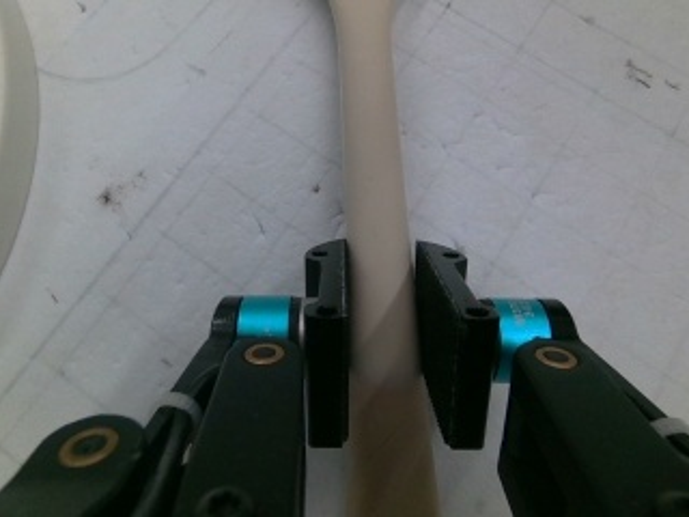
the surface at 186,100 distance from lens	12.4 centimetres.
the surface at 683,462 distance to camera	4.8 centimetres.
the surface at 371,166 depth from viewpoint	9.5 centimetres.
the surface at 444,410 depth value	7.6 centimetres.
